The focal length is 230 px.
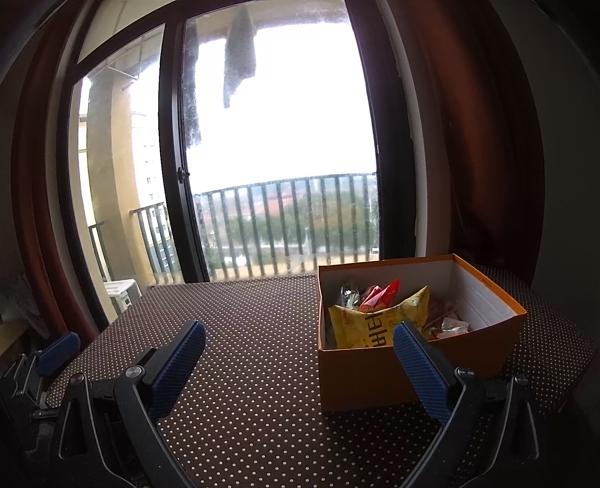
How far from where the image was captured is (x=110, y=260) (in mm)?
2016

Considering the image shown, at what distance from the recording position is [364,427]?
219 millimetres

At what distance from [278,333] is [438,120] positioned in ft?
2.400

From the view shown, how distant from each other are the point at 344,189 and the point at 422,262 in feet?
1.511

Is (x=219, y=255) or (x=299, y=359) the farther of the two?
(x=219, y=255)

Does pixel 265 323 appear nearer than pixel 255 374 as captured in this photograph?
No

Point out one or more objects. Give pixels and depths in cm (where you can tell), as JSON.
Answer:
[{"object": "silvery green packet", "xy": [349, 295], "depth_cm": 37.9}, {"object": "orange cardboard box", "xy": [375, 379], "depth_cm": 22.2}, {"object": "balcony window", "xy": [278, 150]}, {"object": "small pale wrapper", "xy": [454, 325], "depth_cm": 32.5}, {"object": "yellow snack bag", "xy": [379, 325], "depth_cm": 26.6}, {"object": "red packet", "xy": [383, 297], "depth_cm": 32.1}]

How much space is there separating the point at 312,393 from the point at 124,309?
1.689 meters

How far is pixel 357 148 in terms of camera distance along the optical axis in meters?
0.719

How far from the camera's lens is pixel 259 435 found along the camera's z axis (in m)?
0.224

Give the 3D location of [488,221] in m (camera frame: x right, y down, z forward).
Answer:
(0.558, -0.113, 0.510)

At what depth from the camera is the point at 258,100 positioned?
0.662 metres

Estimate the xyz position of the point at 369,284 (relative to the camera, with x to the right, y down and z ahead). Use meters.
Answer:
(0.131, 0.045, 0.418)

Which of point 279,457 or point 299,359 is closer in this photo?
point 279,457

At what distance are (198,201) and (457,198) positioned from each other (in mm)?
886

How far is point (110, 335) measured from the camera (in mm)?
433

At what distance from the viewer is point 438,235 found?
648mm

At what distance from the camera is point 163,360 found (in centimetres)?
6.8
